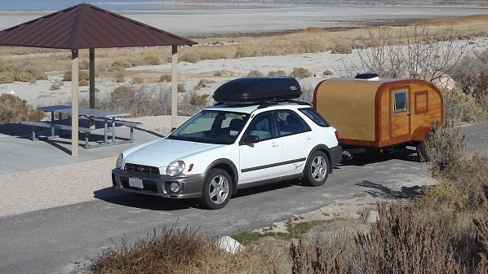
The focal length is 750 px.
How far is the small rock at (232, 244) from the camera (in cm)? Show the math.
Edges: (219, 238), (240, 251)
Actual size ≈ 25.5 cm
Size in the image = √((240 − 219)² + (251 − 238)²) = 25 px
Depth = focal length × actual size / size in the image = 750 × 25.5 / 25 = 765.0 cm
